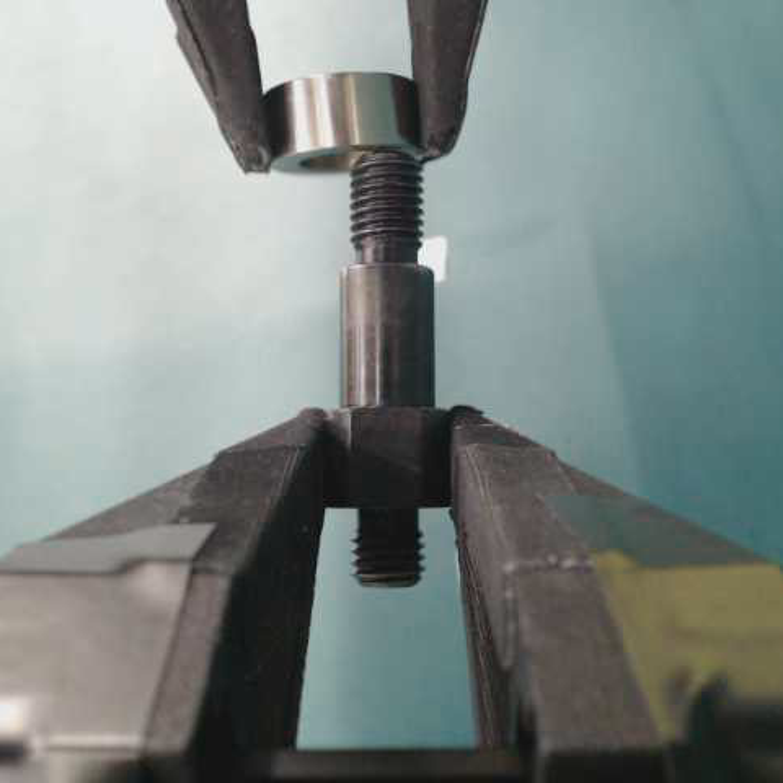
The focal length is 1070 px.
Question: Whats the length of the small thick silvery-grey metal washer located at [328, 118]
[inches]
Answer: I make the small thick silvery-grey metal washer located at [328, 118] about 0.9 inches.

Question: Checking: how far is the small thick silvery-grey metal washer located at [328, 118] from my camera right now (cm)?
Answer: Around 15.6 centimetres.

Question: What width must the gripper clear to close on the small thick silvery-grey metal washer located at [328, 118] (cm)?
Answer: Around 1.5 centimetres across.

